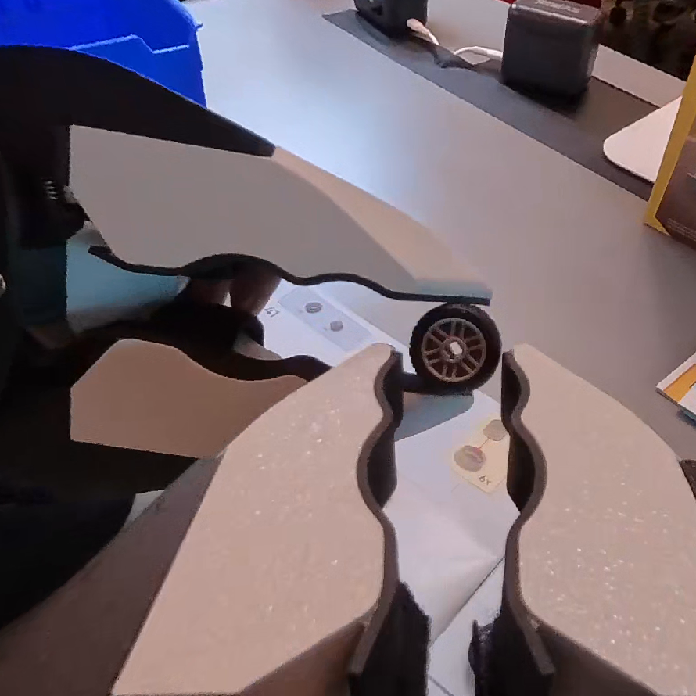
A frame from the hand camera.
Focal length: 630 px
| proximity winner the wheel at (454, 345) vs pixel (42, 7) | the wheel at (454, 345) |
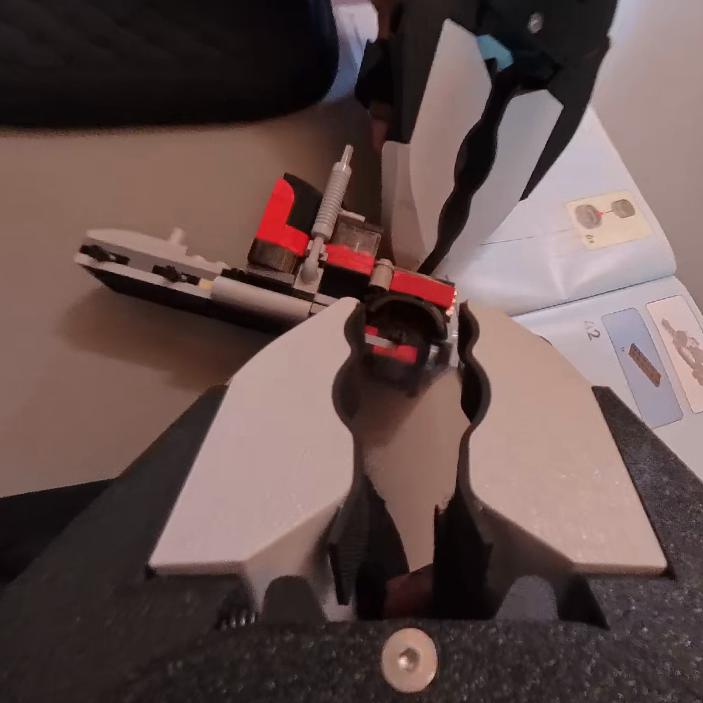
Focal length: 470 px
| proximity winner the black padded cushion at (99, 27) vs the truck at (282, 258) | the truck |
